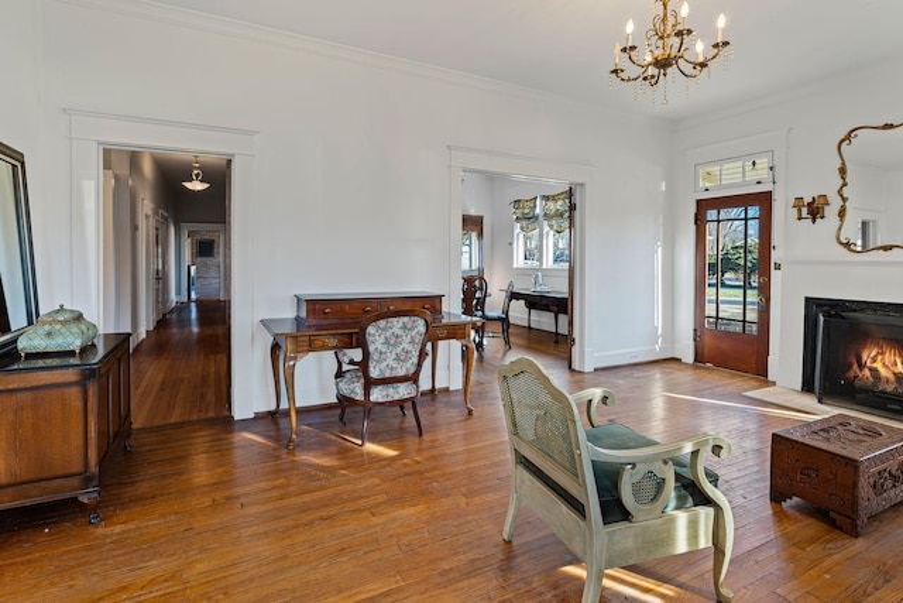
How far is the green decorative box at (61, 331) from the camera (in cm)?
249.0
